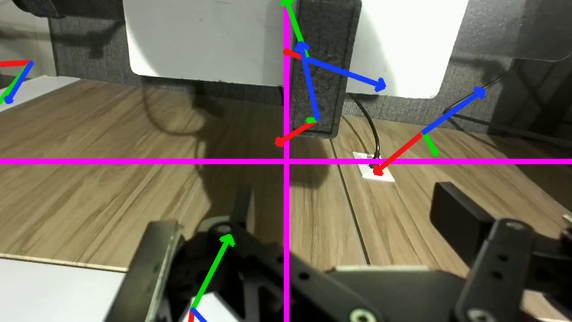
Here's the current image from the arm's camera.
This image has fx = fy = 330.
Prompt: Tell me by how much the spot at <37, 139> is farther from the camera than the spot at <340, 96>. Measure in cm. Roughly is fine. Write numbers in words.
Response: Forty-seven centimetres

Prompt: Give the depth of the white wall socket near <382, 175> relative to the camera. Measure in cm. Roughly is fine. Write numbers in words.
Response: Eighty-six centimetres

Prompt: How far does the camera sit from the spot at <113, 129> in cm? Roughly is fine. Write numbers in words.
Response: Eighty-six centimetres

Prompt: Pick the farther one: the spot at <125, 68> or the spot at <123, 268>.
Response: The spot at <125, 68>

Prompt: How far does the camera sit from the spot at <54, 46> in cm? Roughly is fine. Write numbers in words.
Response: One hundred thirteen centimetres

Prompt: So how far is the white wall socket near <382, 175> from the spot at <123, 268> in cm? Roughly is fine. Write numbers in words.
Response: Sixty-four centimetres

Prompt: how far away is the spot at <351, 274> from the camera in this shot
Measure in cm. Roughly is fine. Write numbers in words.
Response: Ten centimetres

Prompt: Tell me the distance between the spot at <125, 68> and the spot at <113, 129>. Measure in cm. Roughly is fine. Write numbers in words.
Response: Forty centimetres

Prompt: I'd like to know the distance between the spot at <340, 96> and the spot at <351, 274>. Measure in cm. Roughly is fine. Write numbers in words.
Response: Twenty-one centimetres

